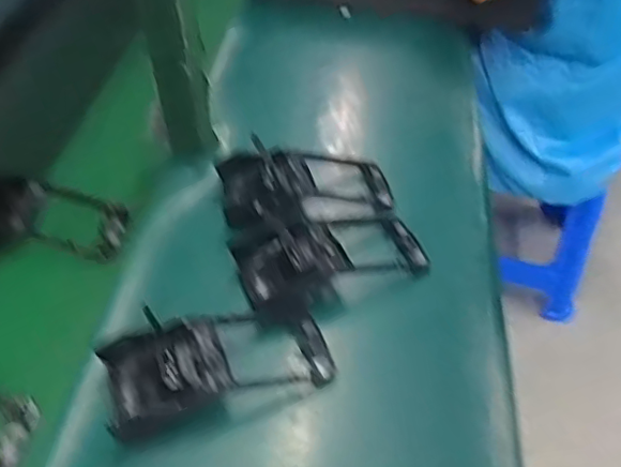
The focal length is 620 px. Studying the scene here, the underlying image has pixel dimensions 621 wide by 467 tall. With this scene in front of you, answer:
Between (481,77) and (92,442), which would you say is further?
(481,77)

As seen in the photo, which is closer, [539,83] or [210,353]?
[210,353]

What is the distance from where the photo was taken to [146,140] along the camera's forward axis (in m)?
0.69

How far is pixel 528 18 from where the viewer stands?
1.02m

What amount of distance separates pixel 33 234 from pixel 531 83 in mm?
859

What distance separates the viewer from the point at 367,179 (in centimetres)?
68.5

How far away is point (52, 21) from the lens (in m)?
0.96

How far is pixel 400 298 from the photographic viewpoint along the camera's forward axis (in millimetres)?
588

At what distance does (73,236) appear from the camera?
61.6 cm

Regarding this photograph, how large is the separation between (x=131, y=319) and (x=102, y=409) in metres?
0.07

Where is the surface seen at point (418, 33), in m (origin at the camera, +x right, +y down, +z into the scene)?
(0.161, -0.300, 0.926)

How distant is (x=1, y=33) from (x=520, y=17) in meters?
0.82

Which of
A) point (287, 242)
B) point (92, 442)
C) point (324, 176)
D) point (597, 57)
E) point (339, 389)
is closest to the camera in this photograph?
point (92, 442)

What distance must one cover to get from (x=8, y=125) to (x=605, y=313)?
1225mm

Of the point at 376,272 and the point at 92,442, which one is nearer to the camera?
the point at 92,442

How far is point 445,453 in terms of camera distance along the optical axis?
1.572 ft

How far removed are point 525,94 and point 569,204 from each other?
25.9 cm

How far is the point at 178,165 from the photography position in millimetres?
680

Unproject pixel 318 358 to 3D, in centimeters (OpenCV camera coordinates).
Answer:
(0.7, 10.6, 52.2)

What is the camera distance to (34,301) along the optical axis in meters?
0.56

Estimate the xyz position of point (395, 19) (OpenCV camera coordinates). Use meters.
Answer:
(0.129, -0.324, 0.937)

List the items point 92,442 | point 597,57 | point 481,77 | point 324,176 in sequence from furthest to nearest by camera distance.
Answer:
point 481,77 > point 597,57 > point 324,176 > point 92,442

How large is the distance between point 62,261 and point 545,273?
1085mm
